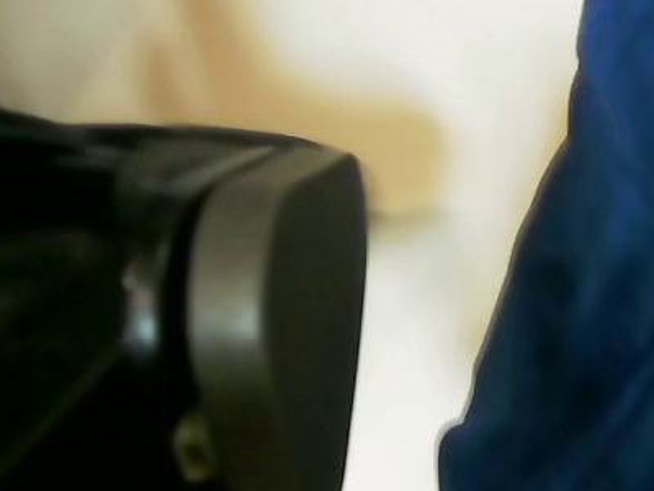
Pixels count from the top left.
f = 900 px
Quick sanity check: the surface at <527, 40> more than 0.41m out from the camera? Yes or no?
=> No.
Order the surface at <280, 77> and the surface at <453, 354> by distance to the camera: which is closest?
=> That would be the surface at <453, 354>.
Camera distance of the surface at <403, 367>? Answer in meters. Roughly is fine.
=> That's 0.24m.
depth from camera for the surface at <365, 123>
Answer in meters. Roughly is fine.
=> Maybe 0.26m.
